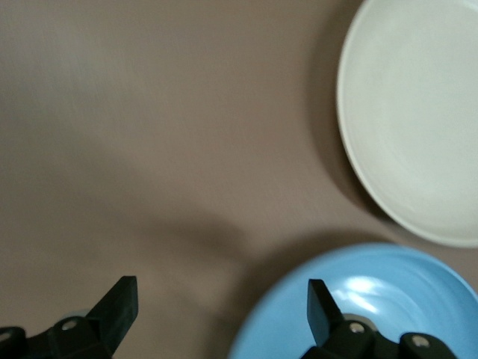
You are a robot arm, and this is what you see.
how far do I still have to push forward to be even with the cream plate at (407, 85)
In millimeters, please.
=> 60 millimeters.
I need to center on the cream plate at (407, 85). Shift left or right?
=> Right.
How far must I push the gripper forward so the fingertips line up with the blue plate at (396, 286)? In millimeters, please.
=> Something like 50 millimeters.
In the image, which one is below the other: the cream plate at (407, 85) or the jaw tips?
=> The jaw tips appear below the cream plate at (407, 85) in the image.
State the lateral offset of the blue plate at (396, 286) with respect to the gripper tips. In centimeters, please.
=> Probably 12.6 centimeters right.
